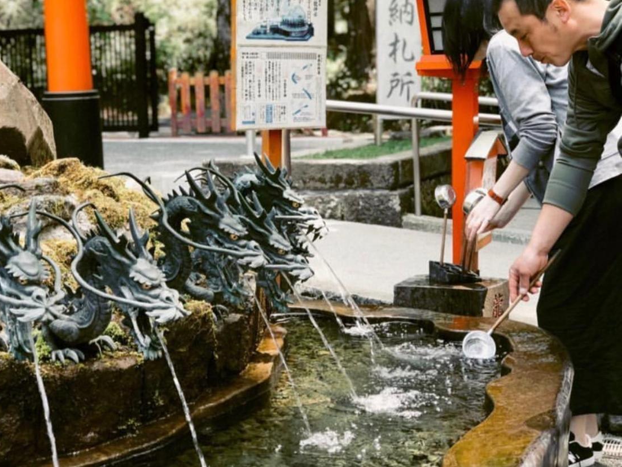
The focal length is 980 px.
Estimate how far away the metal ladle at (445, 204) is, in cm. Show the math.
Edges: (437, 186), (443, 263)
Actual size ≈ 37.1 cm
Size in the image = sqrt((443 - 437)^2 + (263 - 186)^2) = 77 px
Depth = focal length * actual size / size in the image = 980 * 37.1 / 77 = 472.2 cm
